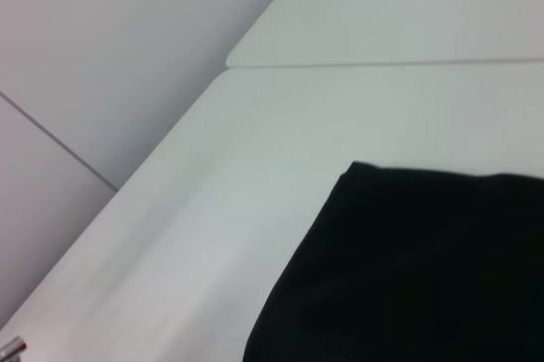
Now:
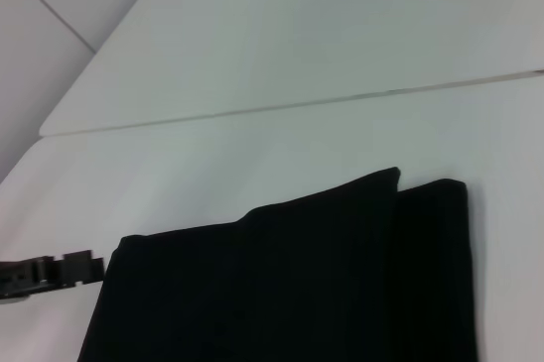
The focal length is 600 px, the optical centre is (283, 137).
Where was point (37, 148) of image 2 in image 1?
[226, 77]
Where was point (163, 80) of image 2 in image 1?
[367, 16]
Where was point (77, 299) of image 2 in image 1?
[278, 242]
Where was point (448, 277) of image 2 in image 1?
out of view
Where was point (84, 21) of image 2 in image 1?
out of view
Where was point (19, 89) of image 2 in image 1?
[210, 16]
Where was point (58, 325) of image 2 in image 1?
[257, 267]
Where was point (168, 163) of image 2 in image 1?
[378, 109]
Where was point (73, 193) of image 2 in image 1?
[268, 129]
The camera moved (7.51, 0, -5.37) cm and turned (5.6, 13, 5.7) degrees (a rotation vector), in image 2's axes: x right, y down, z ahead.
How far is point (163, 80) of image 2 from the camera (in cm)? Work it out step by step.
Match in image 1: (367, 16)
Lens distortion: small
With the camera's turn undone = (367, 16) rotated by (-5.6, -13, -5.7) degrees = (221, 76)
Disparity in x = 221 - 163 = 58 px
Pixels from centre = 221 - 283 = -62 px
Depth = (focal length * move right - pixels from centre * move ahead) / disparity = (600 * 7.51 - (-62) * (-5.37)) / 58 = (4506 - 332.94) / 58 = 4173.06 / 58 = 71.9 cm
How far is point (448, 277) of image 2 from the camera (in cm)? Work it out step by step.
Match in image 1: out of view, so can't triangulate
Estimated depth ≈ 32.6 cm
